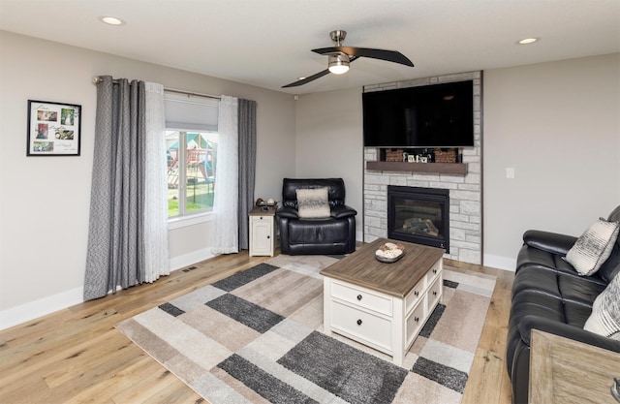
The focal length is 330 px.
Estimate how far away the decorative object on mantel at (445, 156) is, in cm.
437.1
